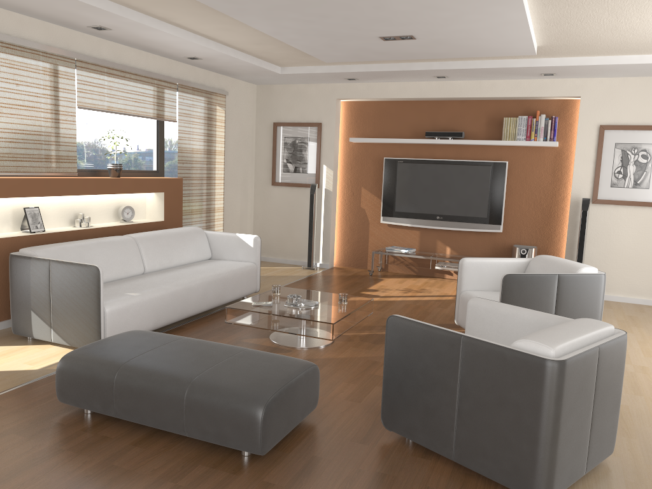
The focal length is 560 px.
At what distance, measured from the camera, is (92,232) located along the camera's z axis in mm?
5320

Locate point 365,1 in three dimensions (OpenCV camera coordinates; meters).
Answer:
(0.27, -1.65, 3.82)

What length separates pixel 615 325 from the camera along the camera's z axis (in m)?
5.43

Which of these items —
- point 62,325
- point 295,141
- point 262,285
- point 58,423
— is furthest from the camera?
point 295,141

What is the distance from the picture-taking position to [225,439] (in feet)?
8.64

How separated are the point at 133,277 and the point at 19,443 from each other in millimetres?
2320

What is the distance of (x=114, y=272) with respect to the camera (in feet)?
15.6

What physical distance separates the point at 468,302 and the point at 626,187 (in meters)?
4.03

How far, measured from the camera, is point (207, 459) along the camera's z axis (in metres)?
2.66

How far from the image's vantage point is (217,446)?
9.14 ft

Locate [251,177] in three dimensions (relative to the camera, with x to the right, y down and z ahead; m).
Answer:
(-1.07, -0.96, 8.10)

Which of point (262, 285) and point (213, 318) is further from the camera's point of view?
point (262, 285)

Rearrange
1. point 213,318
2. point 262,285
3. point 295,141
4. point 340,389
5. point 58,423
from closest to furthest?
point 58,423, point 340,389, point 213,318, point 262,285, point 295,141

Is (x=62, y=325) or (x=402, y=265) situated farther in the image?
(x=402, y=265)

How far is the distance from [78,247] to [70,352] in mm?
1627

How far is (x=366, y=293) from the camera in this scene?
639 centimetres

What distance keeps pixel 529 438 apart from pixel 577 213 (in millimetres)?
4856

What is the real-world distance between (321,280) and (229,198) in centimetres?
175

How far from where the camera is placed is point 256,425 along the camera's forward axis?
256 centimetres

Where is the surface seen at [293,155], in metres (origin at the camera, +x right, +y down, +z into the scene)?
(-0.45, -1.25, 7.89)

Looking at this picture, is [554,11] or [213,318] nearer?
[554,11]

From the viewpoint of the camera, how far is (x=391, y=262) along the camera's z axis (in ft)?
24.7

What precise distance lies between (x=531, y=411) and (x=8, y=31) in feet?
15.2
